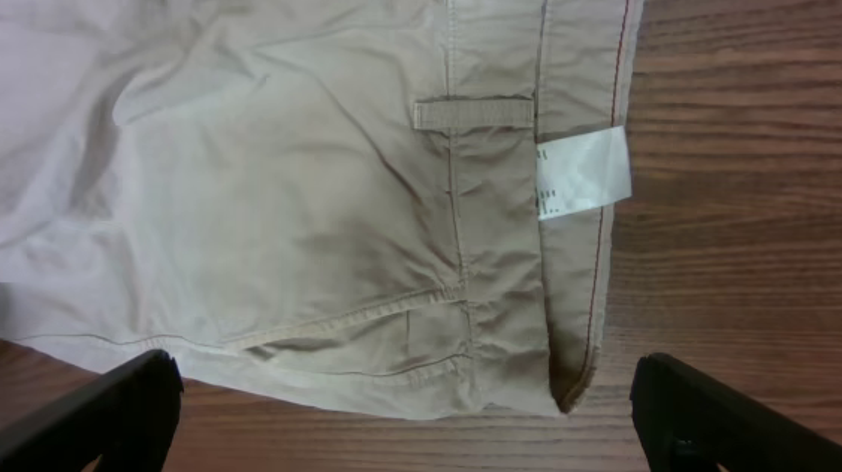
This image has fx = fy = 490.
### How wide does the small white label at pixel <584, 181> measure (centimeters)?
Approximately 4.3cm.

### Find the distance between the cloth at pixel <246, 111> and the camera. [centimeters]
Roughly 26.4cm from the viewpoint.

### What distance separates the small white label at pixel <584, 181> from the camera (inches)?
Close to 9.2in.

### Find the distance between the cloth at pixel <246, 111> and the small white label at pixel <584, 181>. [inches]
roughly 7.1in

